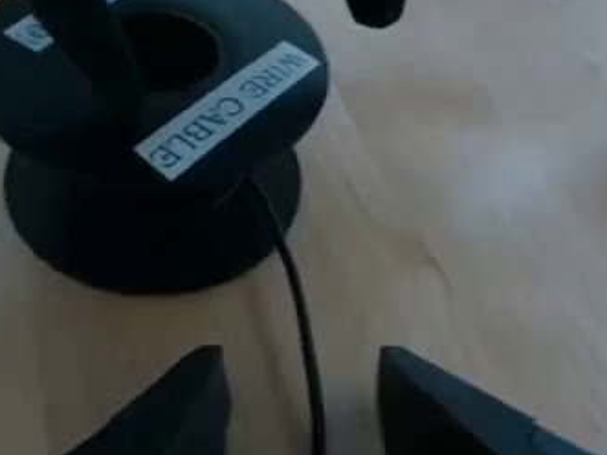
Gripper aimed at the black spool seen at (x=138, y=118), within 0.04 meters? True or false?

False.

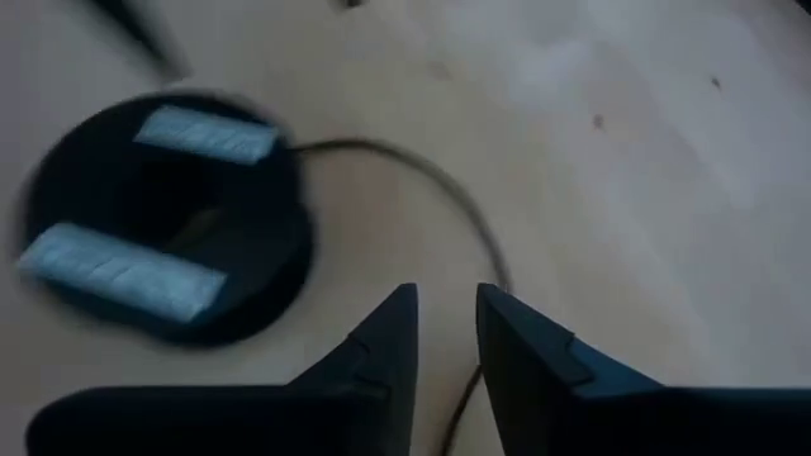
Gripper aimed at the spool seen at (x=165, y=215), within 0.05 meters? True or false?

False.

